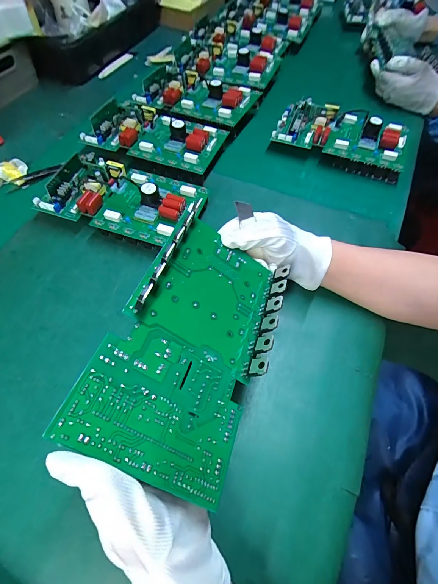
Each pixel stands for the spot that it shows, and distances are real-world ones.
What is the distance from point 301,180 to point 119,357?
1.442 ft

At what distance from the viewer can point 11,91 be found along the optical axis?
22.90 inches

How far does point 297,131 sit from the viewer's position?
52.9 cm

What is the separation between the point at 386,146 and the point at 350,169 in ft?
0.227

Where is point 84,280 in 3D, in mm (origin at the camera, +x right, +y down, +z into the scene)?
(-176, -15, 396)

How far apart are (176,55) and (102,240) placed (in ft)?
1.508

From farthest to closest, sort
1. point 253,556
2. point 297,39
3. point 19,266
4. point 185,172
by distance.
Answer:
point 297,39, point 185,172, point 19,266, point 253,556

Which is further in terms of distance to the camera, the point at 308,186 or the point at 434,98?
the point at 434,98

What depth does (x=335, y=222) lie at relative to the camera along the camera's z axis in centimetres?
48.5

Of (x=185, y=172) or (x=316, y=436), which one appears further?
(x=185, y=172)

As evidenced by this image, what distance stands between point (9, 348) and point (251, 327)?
281 millimetres

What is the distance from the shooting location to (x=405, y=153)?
517 millimetres

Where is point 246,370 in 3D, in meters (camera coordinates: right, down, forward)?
(0.025, 0.070, 0.268)

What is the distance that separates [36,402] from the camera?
0.322m

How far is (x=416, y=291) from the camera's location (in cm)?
35.3

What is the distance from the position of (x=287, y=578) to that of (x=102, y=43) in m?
0.886

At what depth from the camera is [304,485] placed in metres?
0.293

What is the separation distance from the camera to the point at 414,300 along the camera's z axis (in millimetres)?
354

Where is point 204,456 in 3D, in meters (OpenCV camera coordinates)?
(-0.010, 0.120, 0.221)

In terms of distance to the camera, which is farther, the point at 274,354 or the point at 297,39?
the point at 297,39

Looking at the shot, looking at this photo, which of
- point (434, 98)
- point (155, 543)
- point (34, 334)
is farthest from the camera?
point (434, 98)

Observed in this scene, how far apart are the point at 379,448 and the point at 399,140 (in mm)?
494

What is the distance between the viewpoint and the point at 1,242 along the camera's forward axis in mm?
432
